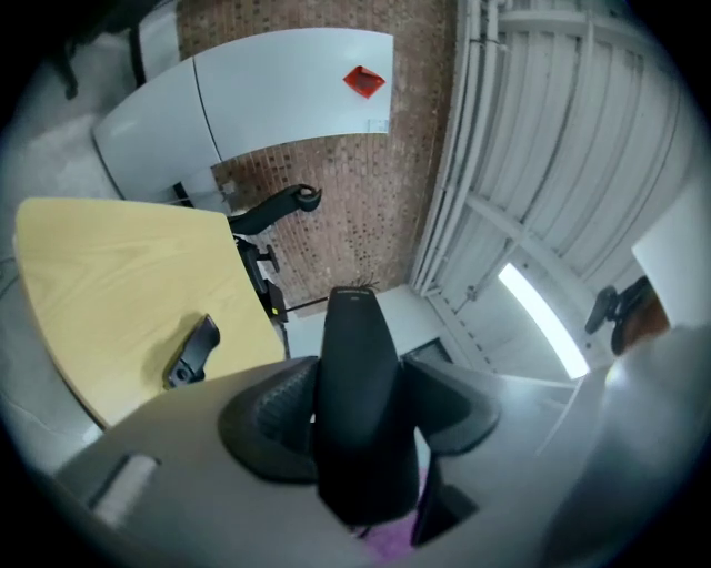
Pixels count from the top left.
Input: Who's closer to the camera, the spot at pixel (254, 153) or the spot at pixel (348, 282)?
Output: the spot at pixel (254, 153)
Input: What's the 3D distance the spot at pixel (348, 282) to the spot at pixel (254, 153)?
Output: about 188 centimetres
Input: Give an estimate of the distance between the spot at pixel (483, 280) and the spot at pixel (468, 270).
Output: about 32 centimetres
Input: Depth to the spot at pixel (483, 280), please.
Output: about 175 centimetres
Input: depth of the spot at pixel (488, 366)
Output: about 195 centimetres
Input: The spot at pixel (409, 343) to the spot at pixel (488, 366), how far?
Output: about 127 centimetres
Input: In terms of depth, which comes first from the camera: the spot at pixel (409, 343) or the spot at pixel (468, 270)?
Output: the spot at pixel (468, 270)
